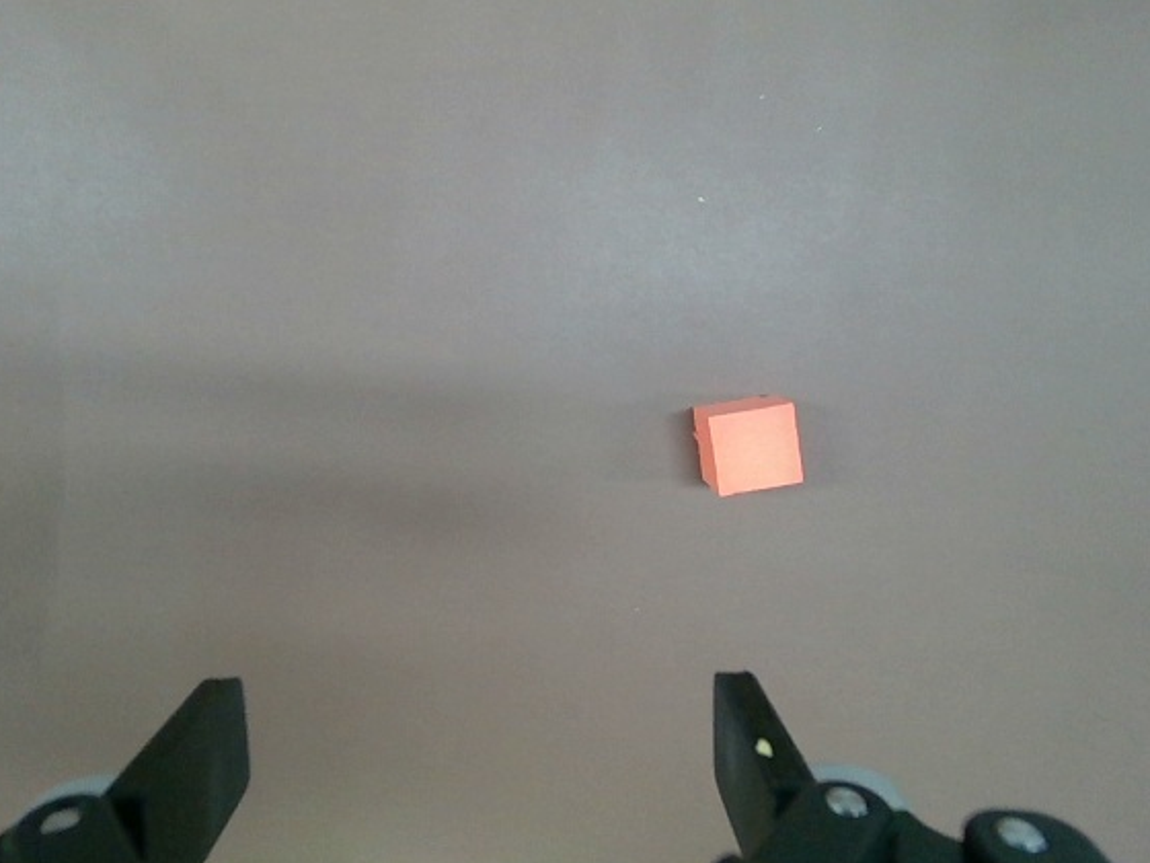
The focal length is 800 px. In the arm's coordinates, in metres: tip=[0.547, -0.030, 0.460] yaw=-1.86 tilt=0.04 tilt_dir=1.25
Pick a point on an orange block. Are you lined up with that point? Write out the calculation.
Orange block: pixel (746, 438)
Going straight down, the gripper lands at: (540, 404)
Gap right in the image ≈ 0.147 m
Gap up in the image ≈ -0.019 m
Image right, in the arm's axes = (cos(yaw), sin(yaw)) = (cos(-1.86), sin(-1.86)) = (-0.285, -0.958)
Image up, in the arm's axes = (-sin(yaw), cos(yaw)) = (0.958, -0.285)
Move = gap right × image right + gap up × image up = 0.147 × (-0.285, -0.958) + (-0.019) × (0.958, -0.285) = (-0.060, -0.135) m
New position = tip + move = (0.547, -0.030) + (-0.060, -0.135) = (0.487, -0.165) m
Distance to move = √((-0.060)² + (-0.135)²) = 0.148 m
Lined up (within 0.02 m)? 0.148 ≥ 0.02, so no
